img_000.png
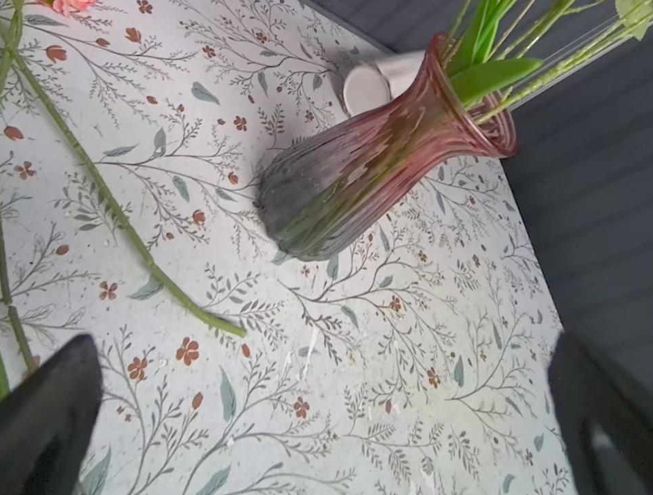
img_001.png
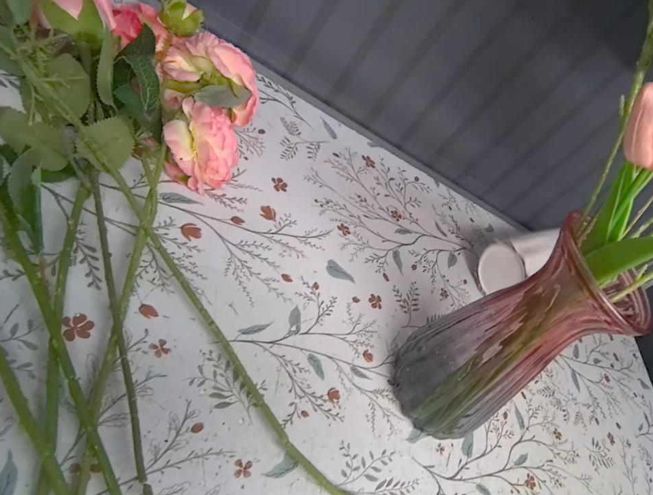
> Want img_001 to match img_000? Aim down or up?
Down
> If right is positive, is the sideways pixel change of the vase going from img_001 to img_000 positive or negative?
Negative
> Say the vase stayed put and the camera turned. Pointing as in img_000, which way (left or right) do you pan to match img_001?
Left
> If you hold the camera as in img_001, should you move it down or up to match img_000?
Down
